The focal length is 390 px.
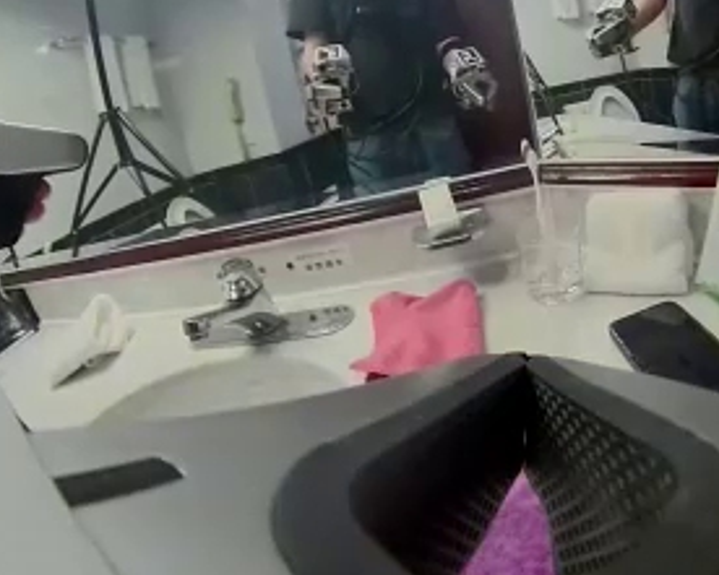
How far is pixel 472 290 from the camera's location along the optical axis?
1.641ft

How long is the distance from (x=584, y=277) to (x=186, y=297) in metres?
0.681

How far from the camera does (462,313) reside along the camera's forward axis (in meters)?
0.464

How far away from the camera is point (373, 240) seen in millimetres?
614

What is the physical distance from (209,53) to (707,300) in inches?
73.54

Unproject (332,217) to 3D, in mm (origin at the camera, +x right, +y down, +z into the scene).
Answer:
(-43, -103, 616)

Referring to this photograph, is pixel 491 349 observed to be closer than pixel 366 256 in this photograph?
Yes

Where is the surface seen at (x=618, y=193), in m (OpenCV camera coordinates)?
(0.303, -0.099, 0.390)

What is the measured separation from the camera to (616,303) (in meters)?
0.383

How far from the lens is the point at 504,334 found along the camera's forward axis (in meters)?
0.430

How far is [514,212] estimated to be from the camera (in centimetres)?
52.9

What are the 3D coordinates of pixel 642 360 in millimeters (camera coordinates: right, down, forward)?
(235, 81, 295)

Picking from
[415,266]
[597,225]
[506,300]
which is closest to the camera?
[597,225]

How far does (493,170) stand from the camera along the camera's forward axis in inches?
20.29

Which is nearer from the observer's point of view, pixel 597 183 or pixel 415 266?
pixel 597 183

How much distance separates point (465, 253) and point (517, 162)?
0.523 feet

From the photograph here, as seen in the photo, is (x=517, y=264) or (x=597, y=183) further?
(x=517, y=264)

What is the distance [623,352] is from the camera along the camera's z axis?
318 millimetres

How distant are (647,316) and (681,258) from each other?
0.084 meters

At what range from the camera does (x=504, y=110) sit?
0.486m

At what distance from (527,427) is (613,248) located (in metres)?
0.386

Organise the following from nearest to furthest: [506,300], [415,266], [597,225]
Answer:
[597,225]
[506,300]
[415,266]

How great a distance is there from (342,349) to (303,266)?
191 millimetres
